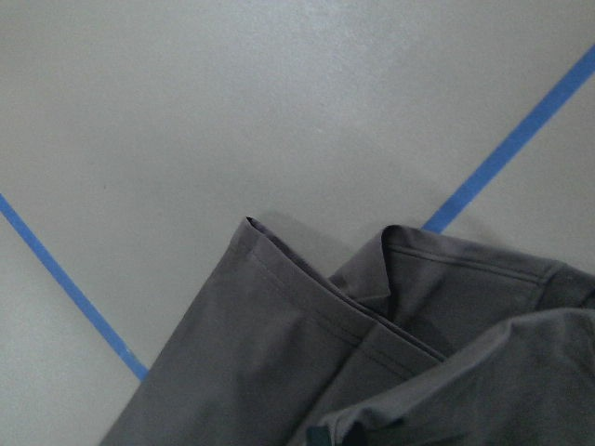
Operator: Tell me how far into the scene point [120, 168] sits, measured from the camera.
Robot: 307 mm
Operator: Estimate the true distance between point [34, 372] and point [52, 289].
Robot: 64 mm
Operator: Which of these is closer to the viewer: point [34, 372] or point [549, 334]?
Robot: point [549, 334]
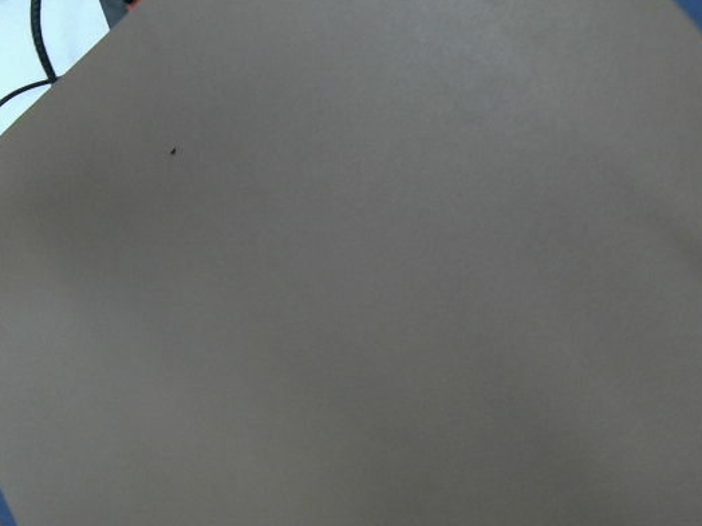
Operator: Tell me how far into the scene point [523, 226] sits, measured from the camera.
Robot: 255 mm
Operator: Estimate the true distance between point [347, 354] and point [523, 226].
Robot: 92 mm
